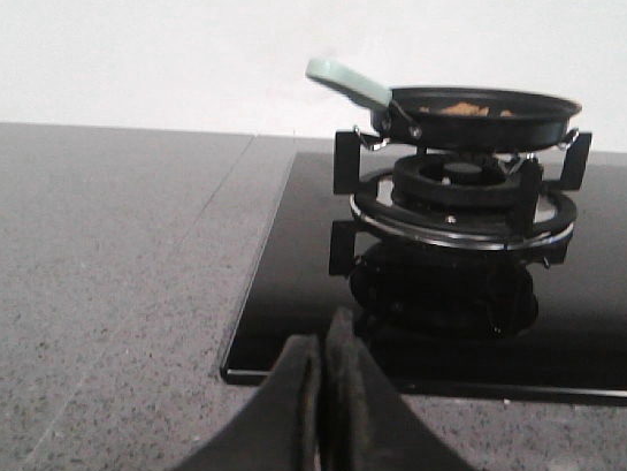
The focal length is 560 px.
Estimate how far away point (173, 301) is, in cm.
31.8
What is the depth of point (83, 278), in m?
0.340
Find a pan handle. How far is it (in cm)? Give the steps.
Position in the image: (369, 95)
Opposite edges: (308, 63), (389, 104)
Apparent span = √((389 - 308)² + (104 - 63)²) = 91 px
True span ≈ 5.9 cm
Depth = focal length · true span / apparent span = 560 · 5.9 / 91 = 36.3 cm
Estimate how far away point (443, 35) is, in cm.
66.8
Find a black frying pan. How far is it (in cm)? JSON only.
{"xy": [407, 115], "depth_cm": 38.3}
